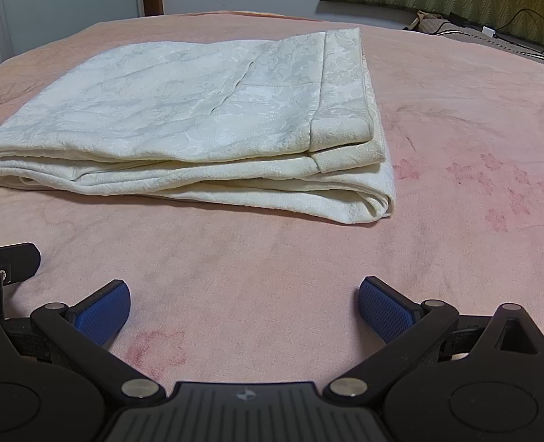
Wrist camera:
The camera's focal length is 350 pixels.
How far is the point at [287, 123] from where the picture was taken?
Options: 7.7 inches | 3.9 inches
7.7 inches
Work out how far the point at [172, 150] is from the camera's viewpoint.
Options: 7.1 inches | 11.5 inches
7.1 inches
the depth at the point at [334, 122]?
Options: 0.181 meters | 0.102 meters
0.181 meters
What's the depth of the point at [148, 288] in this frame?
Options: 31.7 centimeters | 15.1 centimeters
15.1 centimeters
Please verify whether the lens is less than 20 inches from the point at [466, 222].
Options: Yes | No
Yes
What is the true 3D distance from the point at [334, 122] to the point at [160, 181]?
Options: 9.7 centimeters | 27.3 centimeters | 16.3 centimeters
9.7 centimeters
